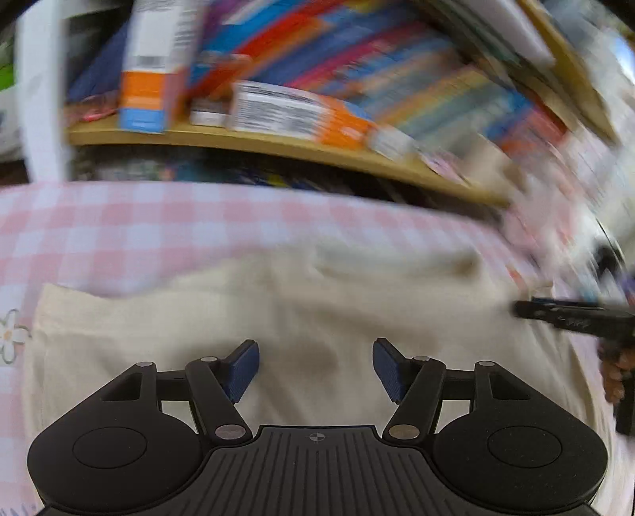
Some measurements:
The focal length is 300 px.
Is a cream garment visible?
Yep
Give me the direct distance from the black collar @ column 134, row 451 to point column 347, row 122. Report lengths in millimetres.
I don't see a black collar.
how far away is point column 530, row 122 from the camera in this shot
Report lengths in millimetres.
Looks like 385 millimeters.
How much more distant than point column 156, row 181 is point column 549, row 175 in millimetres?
I'd say 147 millimeters.
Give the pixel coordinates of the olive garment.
I don't see any olive garment in this image.
